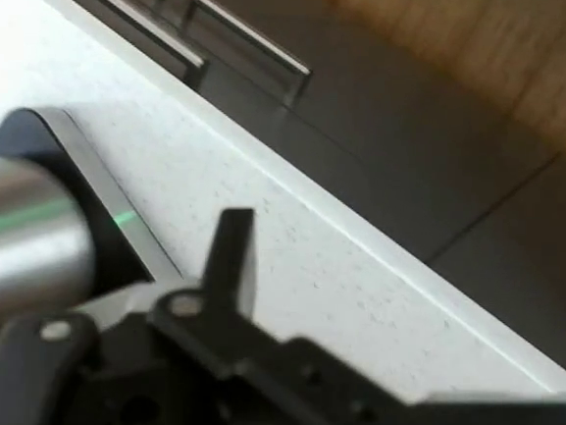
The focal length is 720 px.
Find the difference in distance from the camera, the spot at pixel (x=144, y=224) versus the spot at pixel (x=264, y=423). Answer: Roughly 49.0 centimeters.
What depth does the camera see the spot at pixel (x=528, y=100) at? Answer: Roughly 122.0 centimeters.
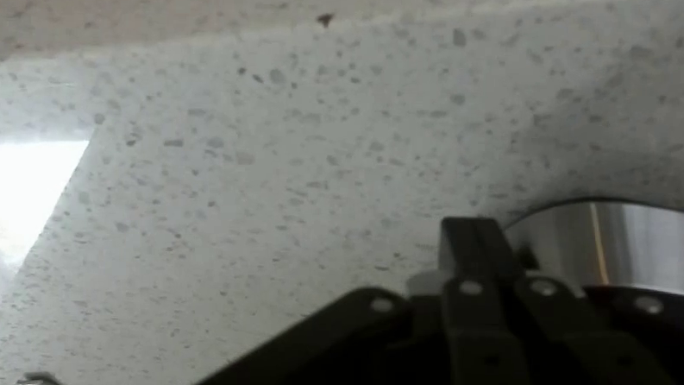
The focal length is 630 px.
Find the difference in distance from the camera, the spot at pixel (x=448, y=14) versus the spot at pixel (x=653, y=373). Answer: Roughly 5.2 centimeters.
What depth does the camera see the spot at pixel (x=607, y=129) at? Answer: Roughly 16.4 centimeters.
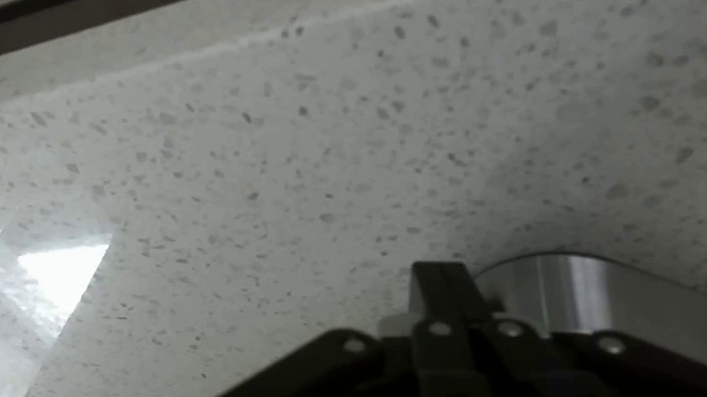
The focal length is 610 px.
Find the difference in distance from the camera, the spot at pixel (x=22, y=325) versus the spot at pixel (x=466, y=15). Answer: Roughly 12.4 centimeters.
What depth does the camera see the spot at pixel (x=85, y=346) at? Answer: Roughly 27.0 centimeters.
